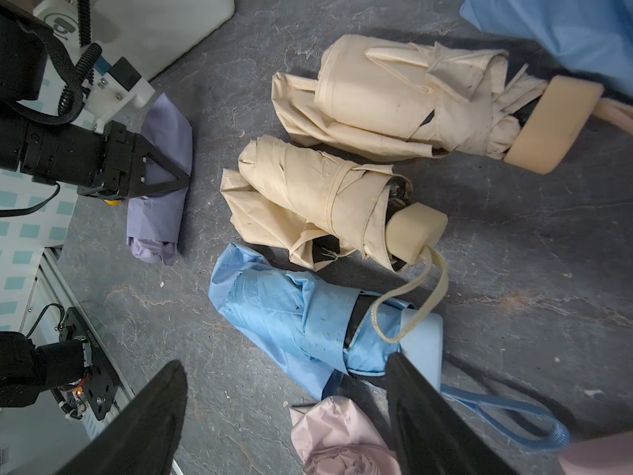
distance camera to the blue fabric at (285, 307): 21.0 cm
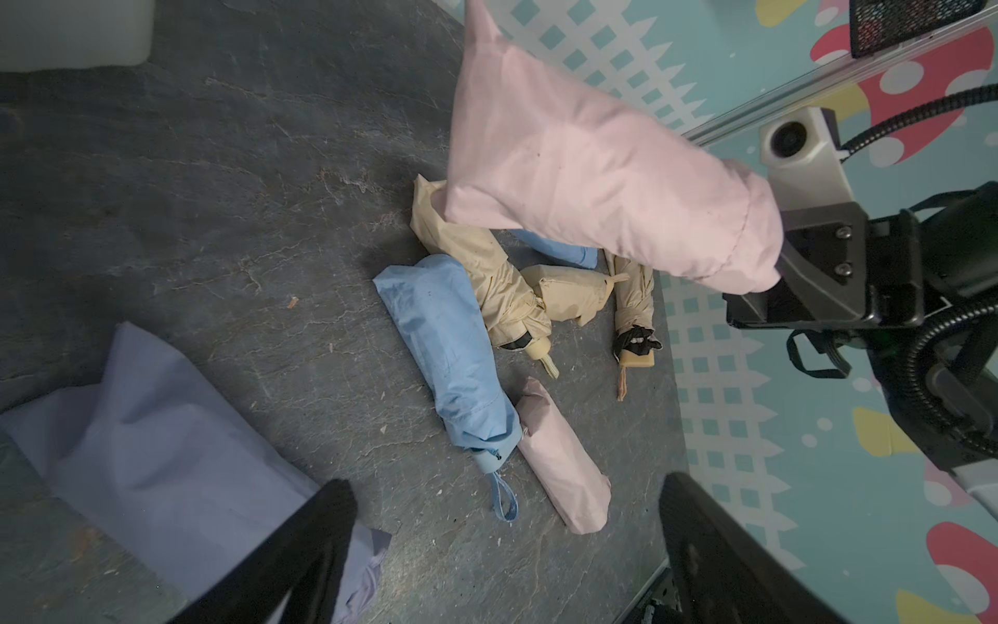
distance camera to the bare beige umbrella at (517, 323): 33.3 cm
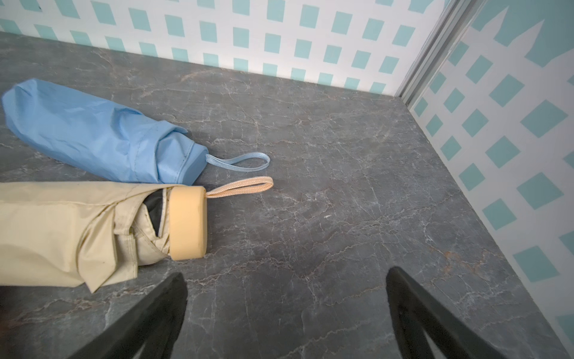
distance camera to the beige handle: 19.7 cm
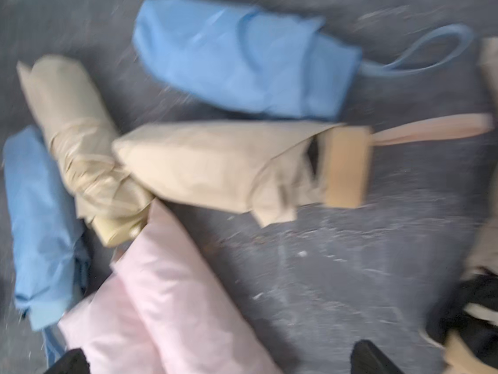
distance camera to the beige handle at (465, 125): 18.2 cm
